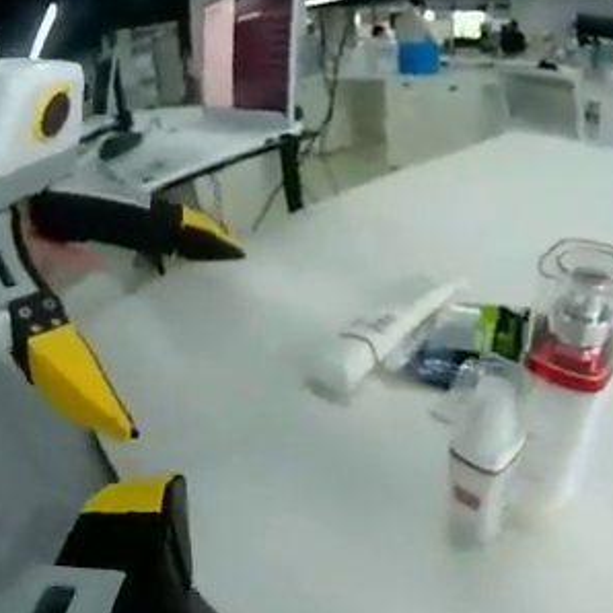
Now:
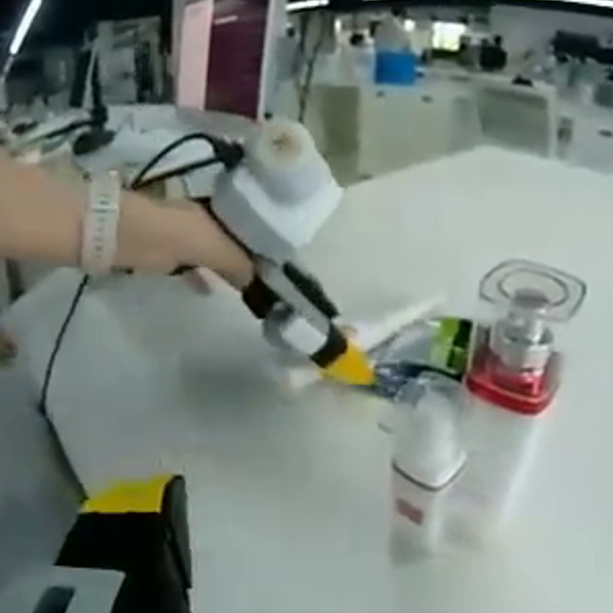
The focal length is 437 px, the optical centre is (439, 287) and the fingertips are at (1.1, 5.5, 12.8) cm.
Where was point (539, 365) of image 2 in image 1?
[598, 343]
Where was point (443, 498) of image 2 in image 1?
[502, 482]
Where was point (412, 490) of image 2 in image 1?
[470, 475]
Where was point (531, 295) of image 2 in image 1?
[590, 271]
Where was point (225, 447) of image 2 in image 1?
[271, 440]
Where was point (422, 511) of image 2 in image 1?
[479, 496]
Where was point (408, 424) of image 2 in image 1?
[465, 408]
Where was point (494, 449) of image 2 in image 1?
[554, 430]
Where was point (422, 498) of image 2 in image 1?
[480, 483]
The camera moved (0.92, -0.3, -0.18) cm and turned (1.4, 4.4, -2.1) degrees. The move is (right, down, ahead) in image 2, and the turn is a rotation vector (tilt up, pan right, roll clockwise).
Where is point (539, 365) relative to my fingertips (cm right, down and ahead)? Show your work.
Same point in image 1: (598, 343)
Lens distortion: too large to triangulate
Depth: about 16.9 cm
Right of the camera: about 4.0 cm
Down from the camera: about 3.1 cm
From the fingertips = (right, down, depth) - fingertips = (4.0, 3.1, 16.9) - (1.1, 5.5, 12.8) = (2.9, -2.4, 4.1) cm
Between the fingers? no
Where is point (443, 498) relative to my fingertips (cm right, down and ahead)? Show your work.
Same point in image 1: (502, 482)
Lens distortion: too large to triangulate
Depth: about 18.3 cm
Right of the camera: about 0.2 cm
Down from the camera: about 9.7 cm
From the fingertips = (right, down, depth) - fingertips = (0.2, 9.7, 18.3) - (1.1, 5.5, 12.8) = (-0.9, 4.2, 5.5) cm
Between the fingers? no
